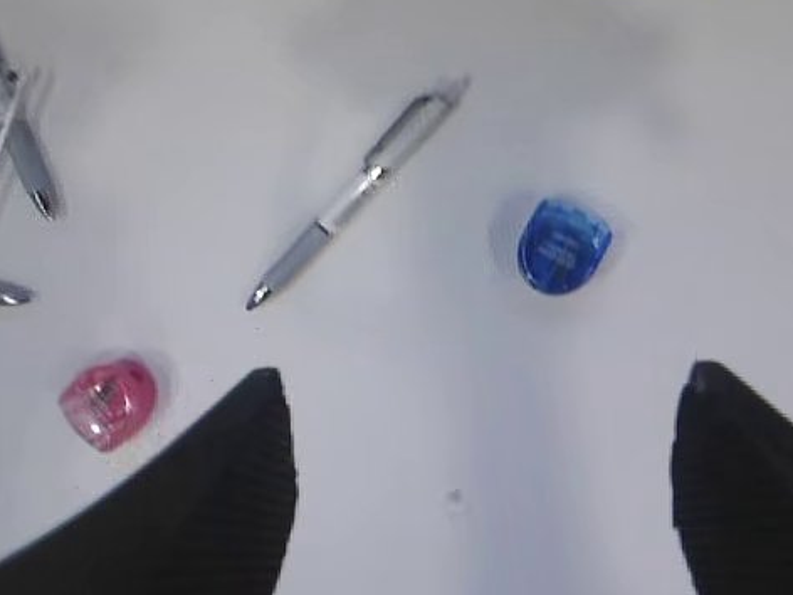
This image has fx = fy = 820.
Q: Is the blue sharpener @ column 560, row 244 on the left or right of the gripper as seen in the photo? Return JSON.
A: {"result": "right"}
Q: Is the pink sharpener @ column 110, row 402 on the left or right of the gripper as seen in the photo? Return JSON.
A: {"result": "left"}
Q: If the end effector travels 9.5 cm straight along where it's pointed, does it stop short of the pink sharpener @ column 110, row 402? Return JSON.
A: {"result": true}
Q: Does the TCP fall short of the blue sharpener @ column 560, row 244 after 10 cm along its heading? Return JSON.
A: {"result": true}
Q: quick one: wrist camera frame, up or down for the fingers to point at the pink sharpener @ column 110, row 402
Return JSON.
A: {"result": "down"}
